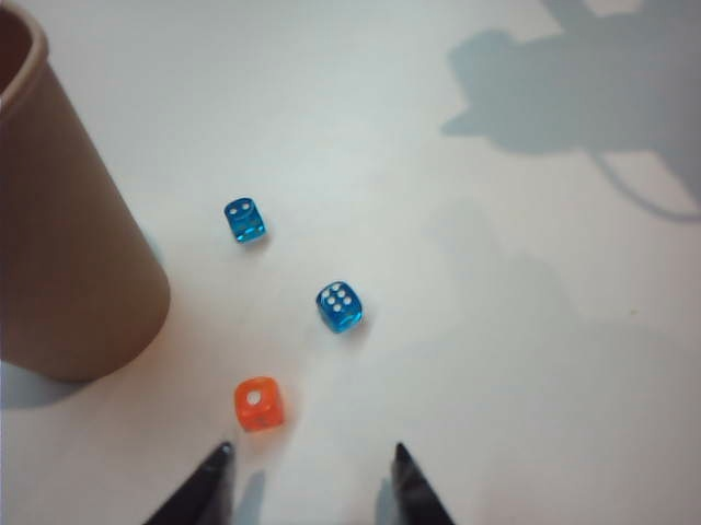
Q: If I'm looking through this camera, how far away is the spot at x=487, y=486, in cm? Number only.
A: 13.5
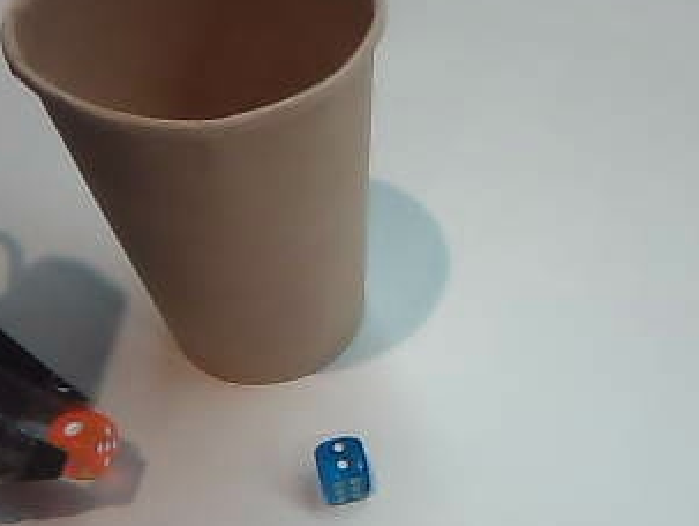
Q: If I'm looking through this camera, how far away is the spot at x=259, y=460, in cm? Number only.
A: 25.8
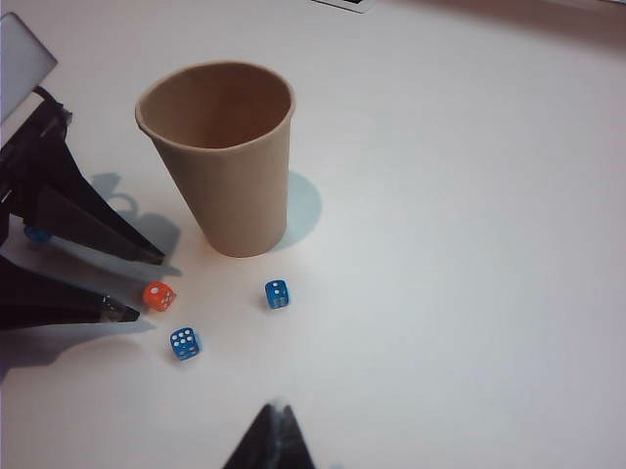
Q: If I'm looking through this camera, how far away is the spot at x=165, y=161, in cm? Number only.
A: 21.9
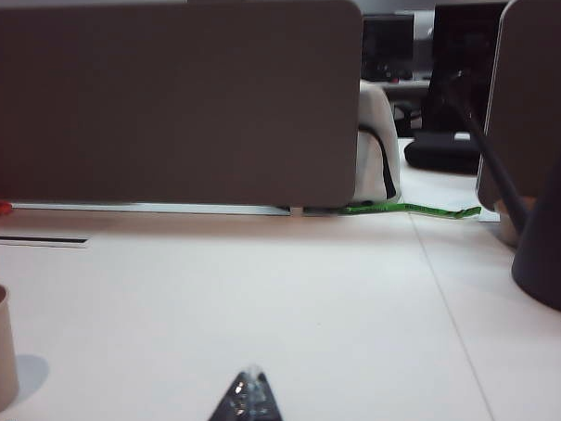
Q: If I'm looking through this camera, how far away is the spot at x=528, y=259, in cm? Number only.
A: 50.0
